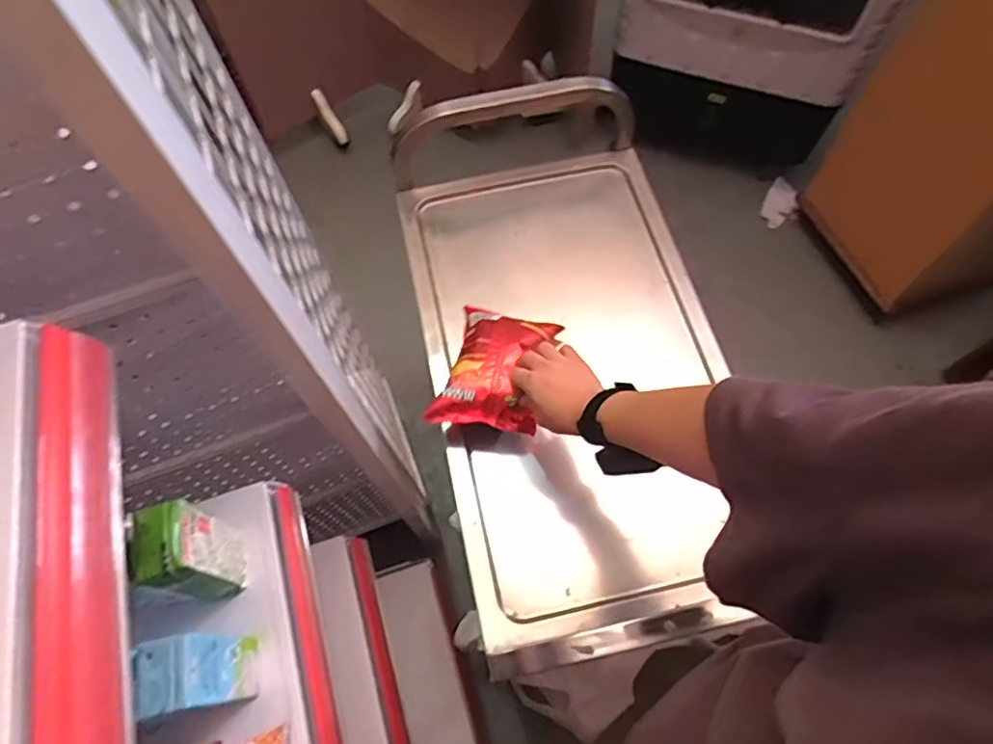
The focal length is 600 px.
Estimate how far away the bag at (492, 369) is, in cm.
77.5
